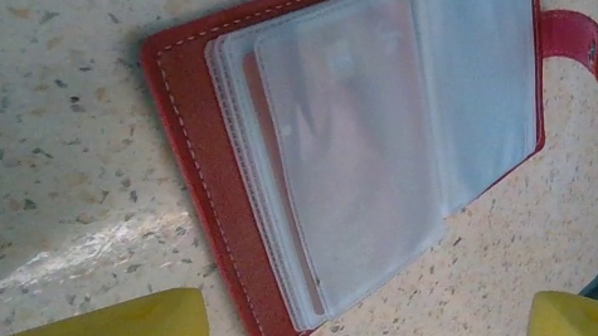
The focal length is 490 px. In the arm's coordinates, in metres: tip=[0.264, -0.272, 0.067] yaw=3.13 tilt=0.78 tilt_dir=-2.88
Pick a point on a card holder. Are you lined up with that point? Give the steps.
Card holder: at (277, 290)
Where the gripper would land if it went straight down: (236, 227)
Offset right in the image ≈ 0.011 m
Offset up in the image ≈ -0.024 m
Image right, in the arm's axes = (cos(yaw), sin(yaw)) = (cos(3.13), sin(3.13)) = (-1.000, 0.012)
Image up, in the arm's axes = (-sin(yaw), cos(yaw)) = (-0.012, -1.000)
Move = offset right · image right + offset up · image up = 0.011 · (-1.000, 0.012) + (-0.024) · (-0.012, -1.000) = (-0.011, 0.024) m
New position = tip + move = (0.264, -0.272) + (-0.011, 0.024) = (0.253, -0.248) m
Distance to move = √((-0.011)² + 0.024²) = 0.026 m
Lined up (within 0.02 m)? 0.026 ≥ 0.02, so no
